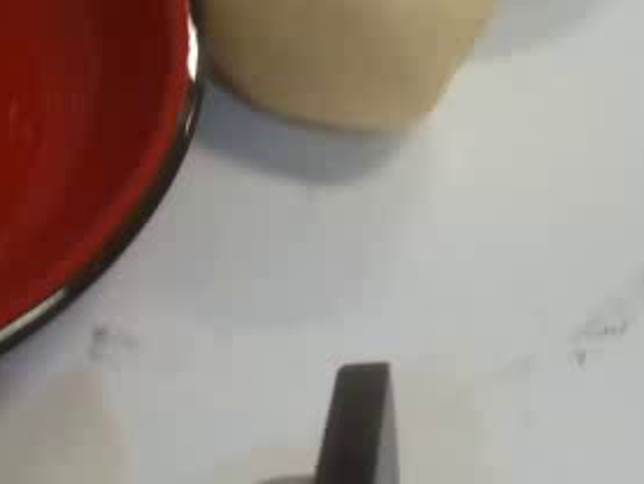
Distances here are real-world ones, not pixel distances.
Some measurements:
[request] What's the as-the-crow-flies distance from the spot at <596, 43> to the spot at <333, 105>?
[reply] ~0.117 meters
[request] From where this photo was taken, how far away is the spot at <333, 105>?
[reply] ~0.362 meters
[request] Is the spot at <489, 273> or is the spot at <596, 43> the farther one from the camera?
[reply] the spot at <596, 43>
